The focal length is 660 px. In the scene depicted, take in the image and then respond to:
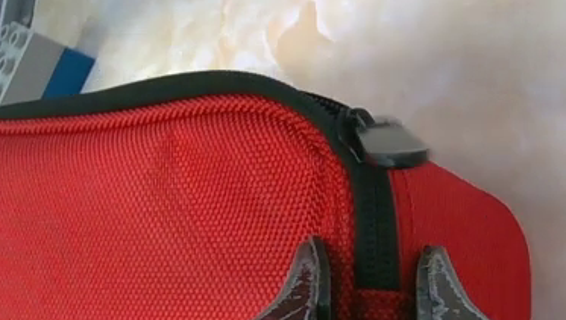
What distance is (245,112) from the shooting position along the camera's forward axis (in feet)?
0.52

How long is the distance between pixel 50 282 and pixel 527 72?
160 millimetres

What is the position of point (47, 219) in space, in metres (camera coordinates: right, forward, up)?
(-0.064, 0.197, -0.017)

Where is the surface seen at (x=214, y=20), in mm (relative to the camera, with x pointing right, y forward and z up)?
(-33, 346, 71)

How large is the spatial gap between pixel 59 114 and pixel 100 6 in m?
0.24

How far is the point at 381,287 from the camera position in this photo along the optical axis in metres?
0.12

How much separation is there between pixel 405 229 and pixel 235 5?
0.752 ft

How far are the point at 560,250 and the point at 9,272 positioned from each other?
0.16 m

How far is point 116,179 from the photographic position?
7.19 inches

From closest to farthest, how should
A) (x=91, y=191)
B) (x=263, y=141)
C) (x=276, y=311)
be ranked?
(x=276, y=311) → (x=263, y=141) → (x=91, y=191)

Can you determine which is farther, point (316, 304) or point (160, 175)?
point (160, 175)

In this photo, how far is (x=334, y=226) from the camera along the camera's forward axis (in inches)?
5.28

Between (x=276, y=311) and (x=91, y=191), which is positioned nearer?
(x=276, y=311)

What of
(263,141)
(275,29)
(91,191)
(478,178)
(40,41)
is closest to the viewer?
(263,141)

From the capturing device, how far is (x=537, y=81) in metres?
0.21

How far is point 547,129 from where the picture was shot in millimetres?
204

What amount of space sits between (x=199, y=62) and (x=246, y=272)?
0.21 m

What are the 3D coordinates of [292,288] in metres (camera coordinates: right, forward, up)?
(0.002, 0.115, -0.022)

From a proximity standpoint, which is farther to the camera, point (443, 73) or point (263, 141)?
point (443, 73)

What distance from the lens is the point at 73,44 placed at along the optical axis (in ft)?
1.44

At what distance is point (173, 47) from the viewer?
363 millimetres

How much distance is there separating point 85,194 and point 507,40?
145mm

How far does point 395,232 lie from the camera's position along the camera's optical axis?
0.13 m
